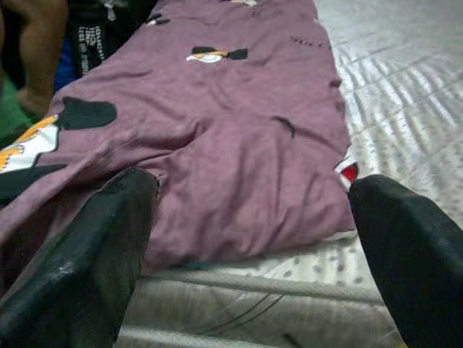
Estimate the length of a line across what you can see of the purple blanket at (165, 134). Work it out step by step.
Physical size: about 43.7 cm
Edges: (16, 141), (345, 127)
Size in pixels = sqrt((345 - 16)^2 + (141 - 127)^2) = 329 px
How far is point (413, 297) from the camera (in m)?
0.068
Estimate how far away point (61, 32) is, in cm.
85.5
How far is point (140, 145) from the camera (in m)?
0.262
